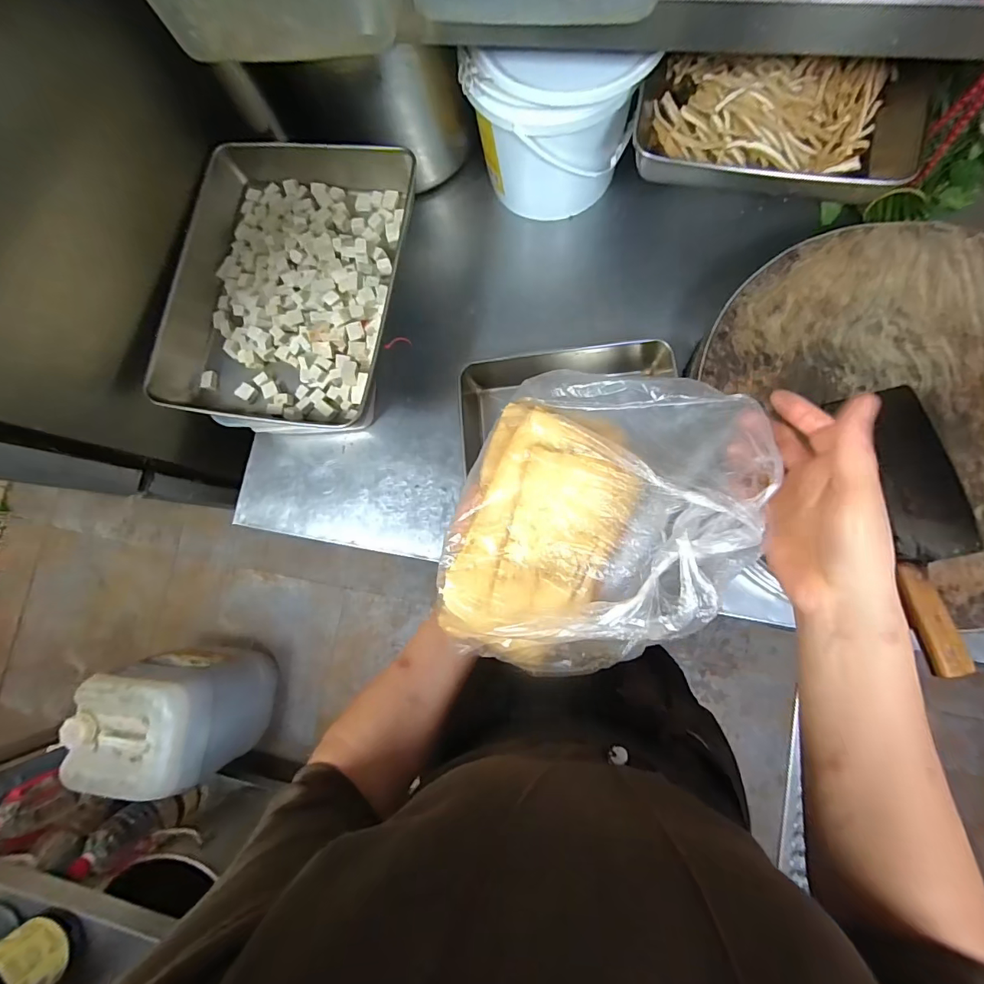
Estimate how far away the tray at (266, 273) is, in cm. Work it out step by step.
Edge pixels: (309, 144), (253, 429)
True size ≈ 36.4 cm
Size in the image = sqrt((309 - 253)^2 + (429 - 144)^2) = 290 px
Focal length ≈ 460 px
Depth = focal length * true size / size in the image = 460 * 36.4 / 290 = 57.7 cm
